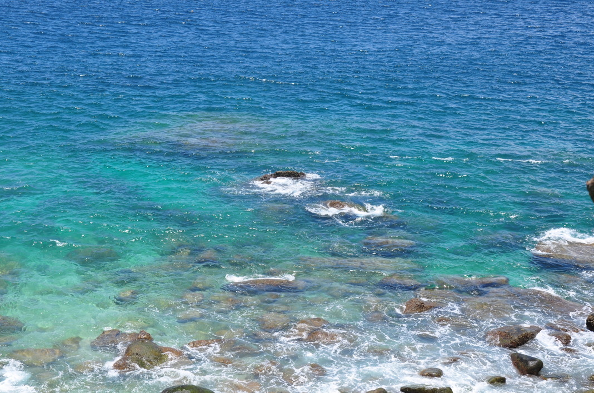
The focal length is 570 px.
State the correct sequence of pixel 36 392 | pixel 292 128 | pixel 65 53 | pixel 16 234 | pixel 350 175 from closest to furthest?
pixel 36 392 → pixel 16 234 → pixel 350 175 → pixel 292 128 → pixel 65 53

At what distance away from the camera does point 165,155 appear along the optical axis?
156 feet

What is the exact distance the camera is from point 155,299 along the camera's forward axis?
29.5 meters

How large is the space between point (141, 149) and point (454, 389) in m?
34.3

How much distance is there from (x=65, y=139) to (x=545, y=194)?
3985 centimetres

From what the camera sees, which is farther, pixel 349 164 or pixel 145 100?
pixel 145 100

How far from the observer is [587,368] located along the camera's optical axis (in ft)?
80.3

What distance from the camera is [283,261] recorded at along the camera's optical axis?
3352cm

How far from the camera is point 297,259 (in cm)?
3375

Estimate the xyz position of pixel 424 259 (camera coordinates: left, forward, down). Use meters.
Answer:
(-7.56, 33.89, 3.75)

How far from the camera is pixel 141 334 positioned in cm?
2614

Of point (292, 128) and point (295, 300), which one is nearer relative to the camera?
point (295, 300)

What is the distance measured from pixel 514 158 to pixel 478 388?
97.1ft

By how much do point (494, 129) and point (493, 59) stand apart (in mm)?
23690

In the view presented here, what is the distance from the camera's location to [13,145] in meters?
47.9

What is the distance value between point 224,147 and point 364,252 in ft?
65.3

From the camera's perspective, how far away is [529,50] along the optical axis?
76.8 metres

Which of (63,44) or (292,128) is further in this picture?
(63,44)

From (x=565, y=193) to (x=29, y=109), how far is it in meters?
48.4

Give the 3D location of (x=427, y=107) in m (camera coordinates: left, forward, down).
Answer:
(-13.50, 59.39, -9.25)

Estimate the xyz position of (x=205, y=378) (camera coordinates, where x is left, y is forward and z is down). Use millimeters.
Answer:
(3811, 23640, 7573)

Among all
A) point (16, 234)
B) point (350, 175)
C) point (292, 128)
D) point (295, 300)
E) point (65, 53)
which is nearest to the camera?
point (295, 300)

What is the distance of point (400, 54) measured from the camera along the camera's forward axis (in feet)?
249
